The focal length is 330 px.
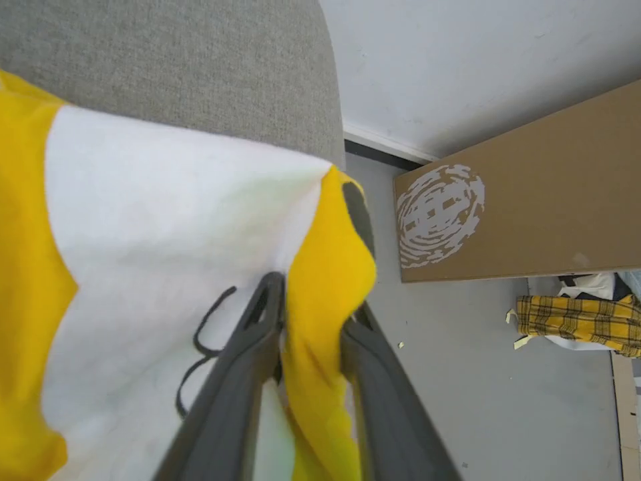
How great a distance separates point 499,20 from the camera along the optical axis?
0.379 meters

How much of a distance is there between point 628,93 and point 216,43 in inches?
21.66

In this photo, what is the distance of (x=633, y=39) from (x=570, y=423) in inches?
40.08

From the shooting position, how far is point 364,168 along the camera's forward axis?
0.717m

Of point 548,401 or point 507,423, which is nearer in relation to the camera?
point 507,423

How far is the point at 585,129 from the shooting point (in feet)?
1.568

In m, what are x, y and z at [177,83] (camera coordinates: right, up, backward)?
(-0.067, 0.073, -0.150)

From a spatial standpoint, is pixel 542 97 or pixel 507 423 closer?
pixel 542 97

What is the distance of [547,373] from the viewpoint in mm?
938

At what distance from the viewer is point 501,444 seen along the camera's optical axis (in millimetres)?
779

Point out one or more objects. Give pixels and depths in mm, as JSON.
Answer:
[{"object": "brown cardboard panel", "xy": [550, 201], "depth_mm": 508}]

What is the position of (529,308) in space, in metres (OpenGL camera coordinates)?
(0.531, -0.174, -0.848)

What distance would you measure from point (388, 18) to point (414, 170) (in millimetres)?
368

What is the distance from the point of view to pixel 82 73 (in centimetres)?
12.5

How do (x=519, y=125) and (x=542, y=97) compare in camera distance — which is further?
(x=519, y=125)

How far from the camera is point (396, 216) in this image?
73.6 cm

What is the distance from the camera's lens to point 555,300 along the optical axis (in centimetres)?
80.9

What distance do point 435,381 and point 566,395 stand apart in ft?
1.927
